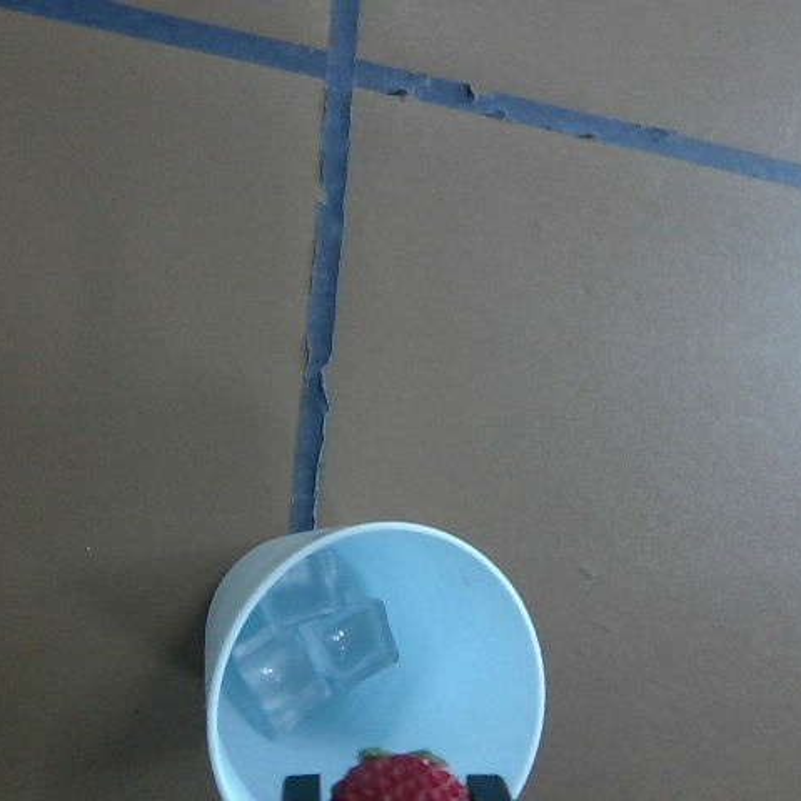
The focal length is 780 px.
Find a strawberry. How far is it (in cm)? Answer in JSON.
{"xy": [384, 776], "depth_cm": 14.8}
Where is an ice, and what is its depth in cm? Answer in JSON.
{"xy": [351, 641], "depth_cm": 23.7}
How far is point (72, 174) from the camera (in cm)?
23.5
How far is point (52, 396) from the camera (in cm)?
22.9
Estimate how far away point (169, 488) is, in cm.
23.7
